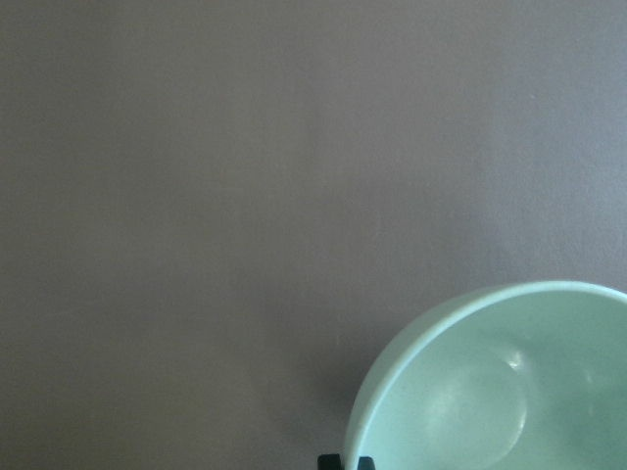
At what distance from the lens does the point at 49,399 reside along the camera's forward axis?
0.663 ft

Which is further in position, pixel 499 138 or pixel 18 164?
pixel 499 138

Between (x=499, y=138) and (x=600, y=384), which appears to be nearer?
(x=600, y=384)

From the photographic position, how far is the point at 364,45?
0.687ft

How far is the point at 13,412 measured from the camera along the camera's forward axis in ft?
0.658

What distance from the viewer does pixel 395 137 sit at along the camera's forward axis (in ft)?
0.700

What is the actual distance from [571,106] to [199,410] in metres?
0.230

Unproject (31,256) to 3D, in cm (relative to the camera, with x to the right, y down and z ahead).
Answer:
(-12.3, 0.8, 19.8)

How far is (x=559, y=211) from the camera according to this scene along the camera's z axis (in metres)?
0.225

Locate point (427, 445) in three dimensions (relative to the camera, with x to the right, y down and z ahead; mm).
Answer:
(47, 87, 190)

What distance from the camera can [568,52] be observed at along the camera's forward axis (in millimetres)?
221

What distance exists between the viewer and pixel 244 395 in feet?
0.697

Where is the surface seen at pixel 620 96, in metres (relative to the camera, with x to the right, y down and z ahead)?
(0.152, -0.070, 0.225)

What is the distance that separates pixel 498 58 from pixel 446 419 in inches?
6.59

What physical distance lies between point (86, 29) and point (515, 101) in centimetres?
19.8

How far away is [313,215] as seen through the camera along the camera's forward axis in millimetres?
211

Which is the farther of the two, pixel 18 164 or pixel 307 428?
pixel 307 428

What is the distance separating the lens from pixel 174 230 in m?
0.204

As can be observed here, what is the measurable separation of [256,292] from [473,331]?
3.77 inches

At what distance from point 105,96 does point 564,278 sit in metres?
0.233

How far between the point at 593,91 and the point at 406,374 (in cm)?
16.7
